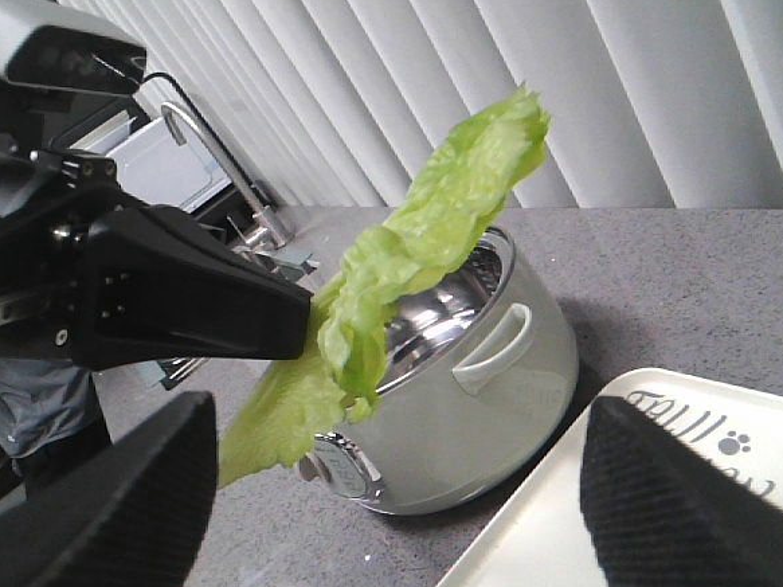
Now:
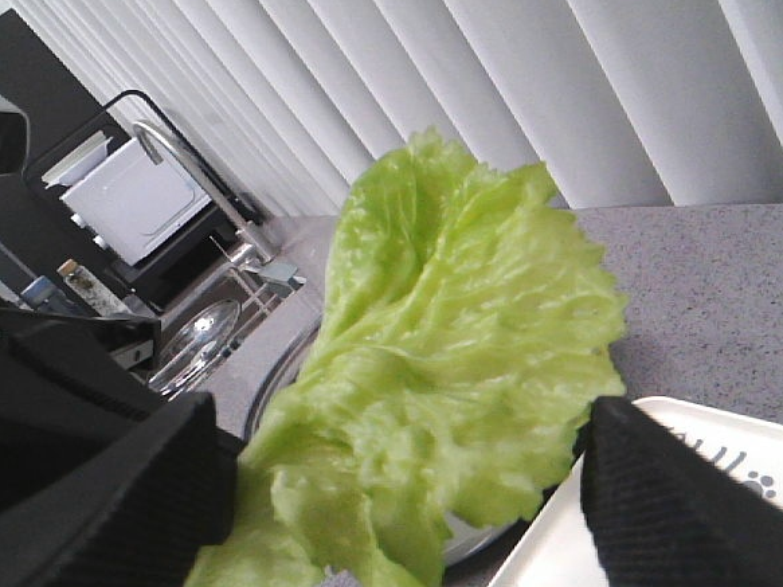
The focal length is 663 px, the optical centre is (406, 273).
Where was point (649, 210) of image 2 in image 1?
[652, 211]
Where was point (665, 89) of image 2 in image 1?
[675, 99]
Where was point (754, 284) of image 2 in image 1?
[744, 277]
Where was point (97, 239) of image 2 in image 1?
hidden
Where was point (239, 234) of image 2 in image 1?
[256, 217]
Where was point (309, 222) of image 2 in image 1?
[323, 212]
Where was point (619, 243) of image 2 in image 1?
[624, 239]
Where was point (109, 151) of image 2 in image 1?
[132, 130]
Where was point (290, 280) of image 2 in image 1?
[304, 263]
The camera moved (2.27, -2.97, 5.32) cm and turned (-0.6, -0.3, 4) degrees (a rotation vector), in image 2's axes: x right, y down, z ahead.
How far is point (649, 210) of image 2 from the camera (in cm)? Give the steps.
Same point in image 1: (652, 211)
Lens distortion: small
Without the rotation = (652, 211) rotated by (0.6, 0.3, -4) degrees = (651, 187)
Shift in y = 187 - 210 = -23 px
Pixels from centre = 187 - 273 = -86 px
Depth = (focal length * move down - pixels from centre * move ahead) / shift = (663 * (-2.97) - (-86) * 5.32) / (-23) = (-1969.11 - (-457.52)) / (-23) = -1511.59 / (-23) = 65.7 cm
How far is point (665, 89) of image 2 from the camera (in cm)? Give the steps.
Same point in image 1: (675, 99)
Lens distortion: small
Without the rotation = (675, 99) rotated by (0.6, 0.3, -4) degrees = (667, 73)
Shift in y = 73 - 89 = -16 px
Pixels from centre = 73 - 273 = -200 px
Depth = (focal length * move down - pixels from centre * move ahead) / shift = (663 * (-2.97) - (-200) * 5.32) / (-16) = (-1969.11 - (-1064)) / (-16) = -905.11 / (-16) = 56.6 cm
